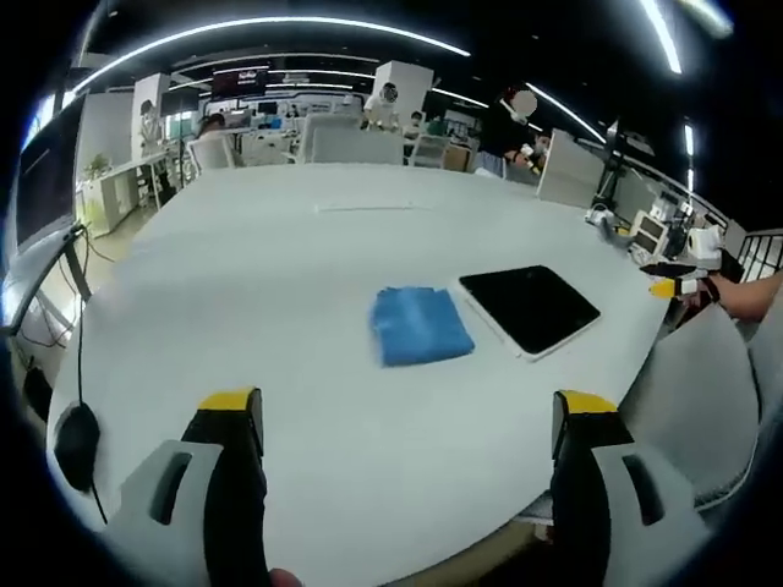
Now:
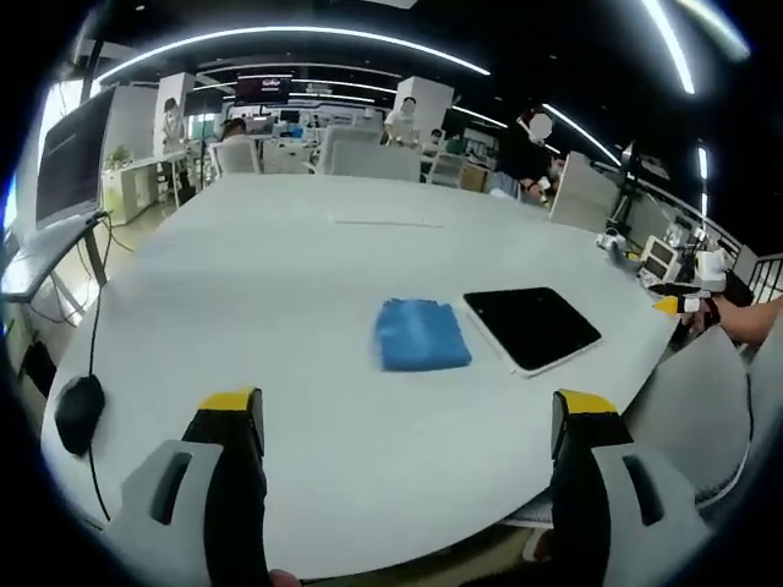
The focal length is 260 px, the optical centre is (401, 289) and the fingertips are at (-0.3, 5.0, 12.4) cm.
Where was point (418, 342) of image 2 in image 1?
[419, 333]
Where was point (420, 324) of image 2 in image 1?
[418, 313]
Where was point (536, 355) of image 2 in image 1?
[538, 337]
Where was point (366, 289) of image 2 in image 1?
[359, 279]
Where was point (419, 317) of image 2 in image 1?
[416, 306]
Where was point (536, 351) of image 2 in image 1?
[538, 333]
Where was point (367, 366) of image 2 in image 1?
[366, 361]
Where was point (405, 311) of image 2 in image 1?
[402, 300]
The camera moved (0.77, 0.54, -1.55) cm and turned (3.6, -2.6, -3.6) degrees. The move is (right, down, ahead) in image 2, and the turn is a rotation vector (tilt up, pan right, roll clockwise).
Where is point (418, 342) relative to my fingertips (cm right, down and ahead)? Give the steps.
Match in image 1: (419, 333)
Lens distortion: too large to triangulate
Estimated depth ≈ 27.6 cm
Right of the camera = (x - centre x) × depth / focal length = (418 - 401) × 27.6 / 260 = 1.8 cm
Down from the camera = (y - centre y) × depth / focal length = (342 - 289) × 27.6 / 260 = 5.6 cm
Offset = (right, down, depth) - fingertips = (1.8, 5.6, 27.6) - (-0.3, 5.0, 12.4) = (2.1, 0.6, 15.2) cm
Between the fingers? no
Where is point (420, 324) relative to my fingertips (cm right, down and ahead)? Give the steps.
Match in image 1: (418, 313)
Lens distortion: small
Corrected for the turn = (418, 313) rotated by (-3.6, 2.6, 3.6) degrees = (428, 331)
Disparity in x = 428 - 420 = 8 px, too small to triangulate
Estimated depth ≈ 29.6 cm
Right of the camera = (x - centre x) × depth / focal length = (420 - 401) × 29.6 / 260 = 2.2 cm
Down from the camera = (y - centre y) × depth / focal length = (324 - 289) × 29.6 / 260 = 4.0 cm
Offset = (right, down, depth) - fingertips = (2.2, 4.0, 29.6) - (-0.3, 5.0, 12.4) = (2.5, -1.0, 17.2) cm
Between the fingers? no
